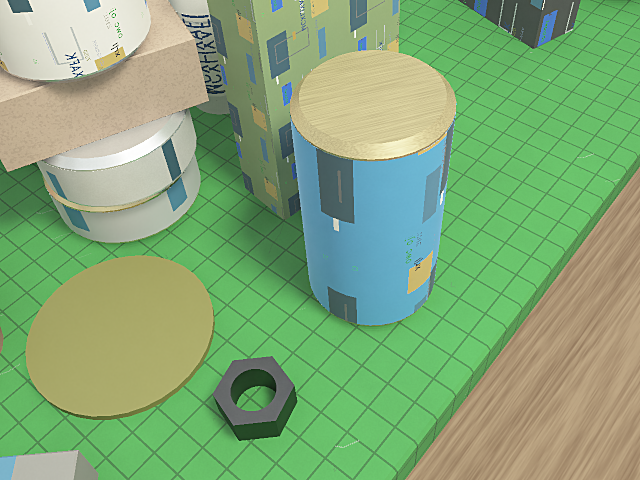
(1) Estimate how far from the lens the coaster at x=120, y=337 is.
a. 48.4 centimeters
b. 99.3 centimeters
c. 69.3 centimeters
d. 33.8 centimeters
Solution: d.
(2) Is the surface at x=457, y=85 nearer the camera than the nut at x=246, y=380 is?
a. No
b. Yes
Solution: a.
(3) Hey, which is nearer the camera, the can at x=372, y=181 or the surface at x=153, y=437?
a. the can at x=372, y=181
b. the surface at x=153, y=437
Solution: a.
